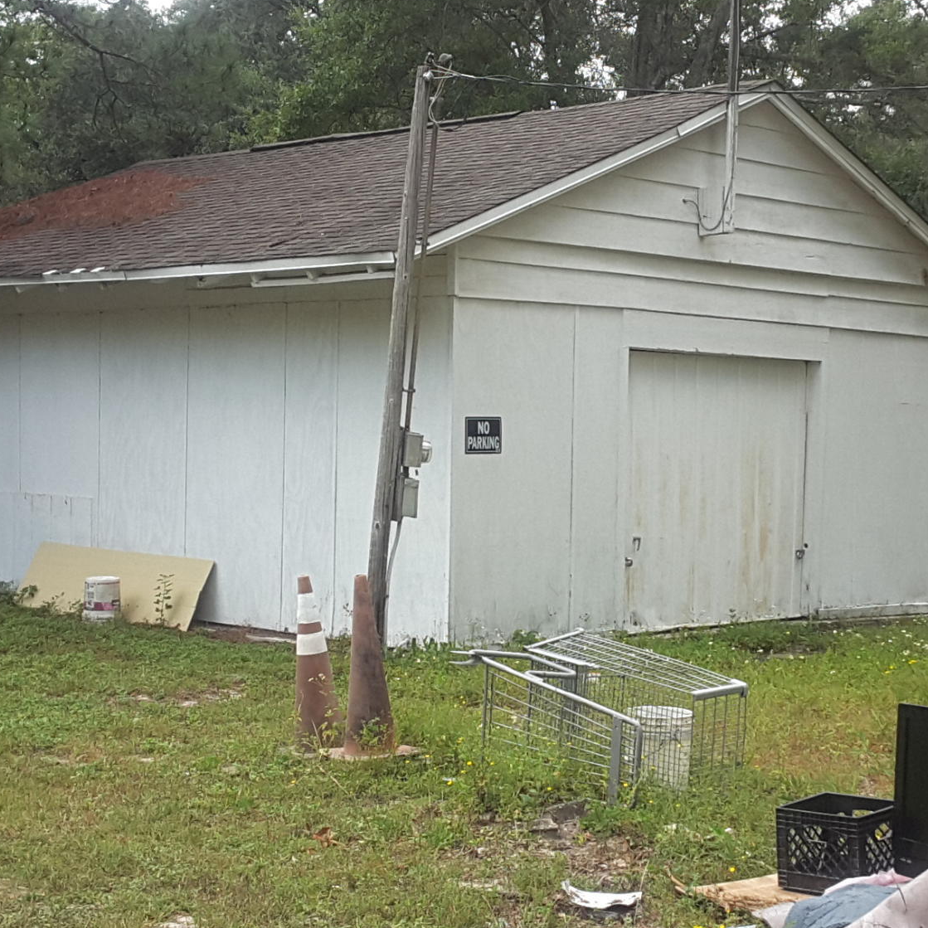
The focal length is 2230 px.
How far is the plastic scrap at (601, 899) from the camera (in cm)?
769.7
